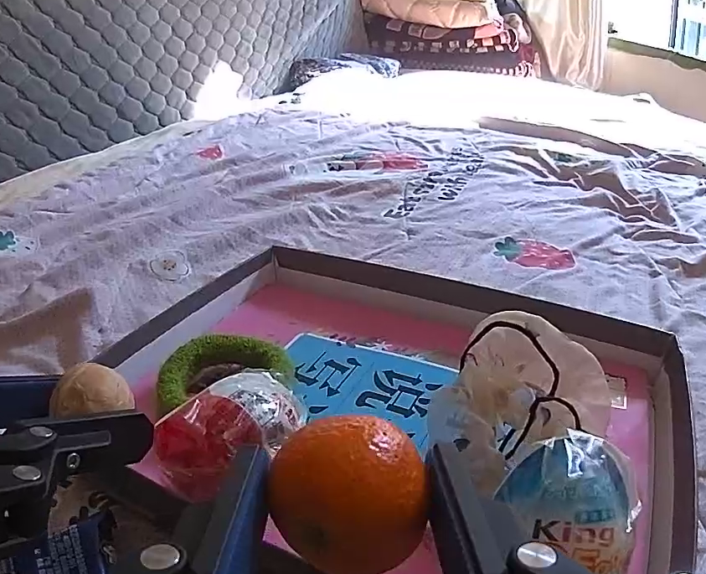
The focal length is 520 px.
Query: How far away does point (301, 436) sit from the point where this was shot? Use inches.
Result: Roughly 4.3 inches from the viewpoint.
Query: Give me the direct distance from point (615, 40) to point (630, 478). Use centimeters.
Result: Close to 285.2 centimeters.
